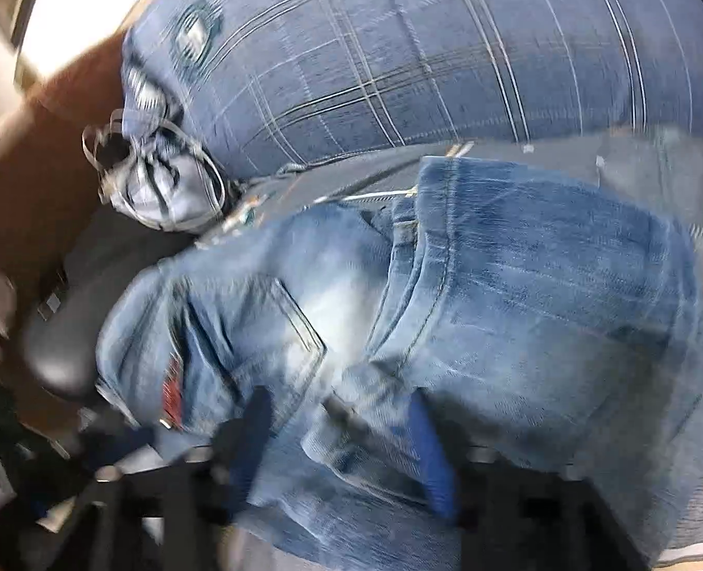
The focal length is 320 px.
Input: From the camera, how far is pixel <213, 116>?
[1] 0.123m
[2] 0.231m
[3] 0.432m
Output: [3]
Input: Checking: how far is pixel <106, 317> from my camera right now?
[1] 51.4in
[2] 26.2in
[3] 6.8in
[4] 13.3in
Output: [4]
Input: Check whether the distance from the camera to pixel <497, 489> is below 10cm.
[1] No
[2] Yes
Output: [2]
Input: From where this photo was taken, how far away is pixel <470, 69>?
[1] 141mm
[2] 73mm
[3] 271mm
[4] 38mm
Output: [3]
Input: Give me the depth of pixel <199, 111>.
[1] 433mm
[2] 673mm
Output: [1]
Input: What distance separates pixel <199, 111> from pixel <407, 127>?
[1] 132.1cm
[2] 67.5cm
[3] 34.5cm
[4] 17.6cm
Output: [3]
